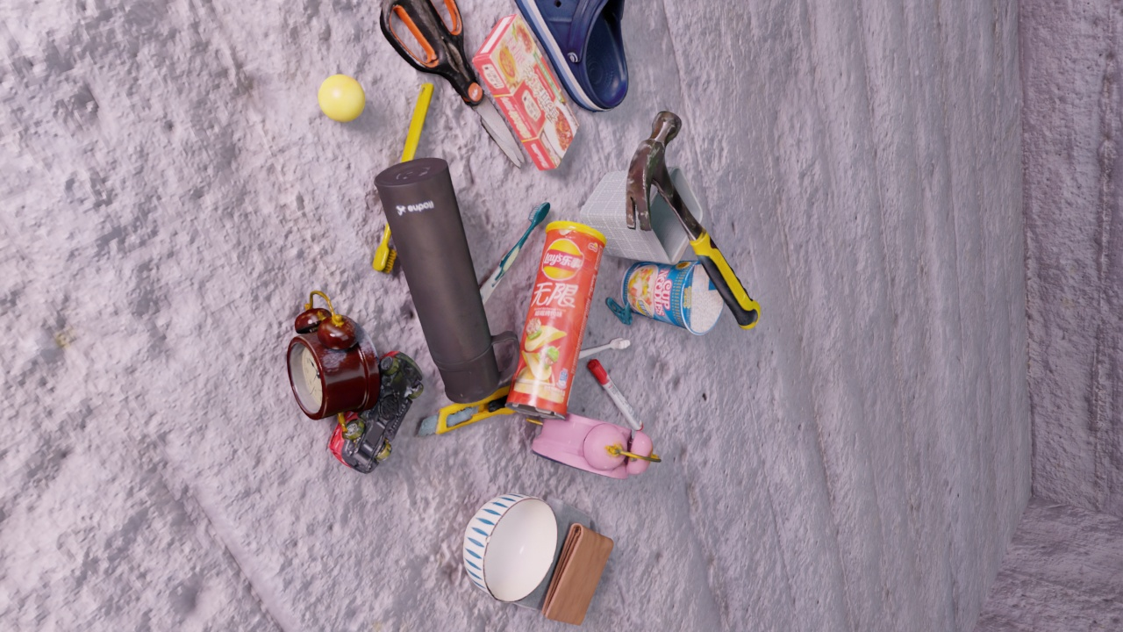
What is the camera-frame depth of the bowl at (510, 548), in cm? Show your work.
Edge pixels: (510, 494), (510, 601)
Physical size parallel to the image plane ≈ 12.0 cm
Size in pixels = 601 - 494 = 107 px
Focal length ≈ 810 px
Depth = focal length × physical size / size in pixels = 810 × 12.0 / 107 = 90.8 cm
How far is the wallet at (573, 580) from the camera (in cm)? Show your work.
Edge pixels: (594, 530), (560, 621)
Physical size parallel to the image plane ≈ 11.9 cm
Size in pixels = √((594 - 560)² + (621 - 530)²) = 97 px
Depth = focal length × physical size / size in pixels = 810 × 11.9 / 97 = 99.4 cm
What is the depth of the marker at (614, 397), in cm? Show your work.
Edge pixels: (590, 359), (640, 430)
Physical size parallel to the image plane ≈ 11.4 cm
Size in pixels = √((640 - 590)² + (430 - 359)²) = 87 px
Depth = focal length × physical size / size in pixels = 810 × 11.4 / 87 = 106.1 cm
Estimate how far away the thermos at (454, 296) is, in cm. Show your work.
Edge pixels: (399, 163), (492, 394)
Physical size parallel to the image plane ≈ 24.3 cm
Size in pixels = √((492 - 399)² + (394 - 163)²) = 249 px
Depth = focal length × physical size / size in pixels = 810 × 24.3 / 249 = 79.0 cm
